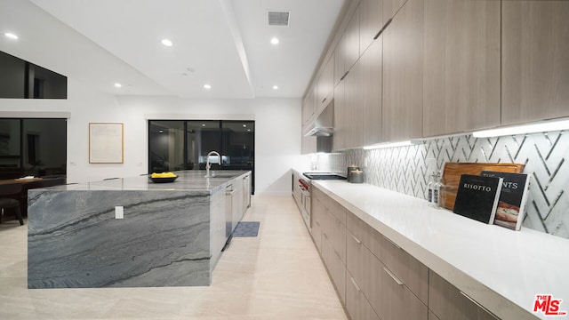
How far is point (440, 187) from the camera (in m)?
1.402
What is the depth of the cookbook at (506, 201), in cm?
98.8
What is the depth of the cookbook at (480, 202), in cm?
112.0
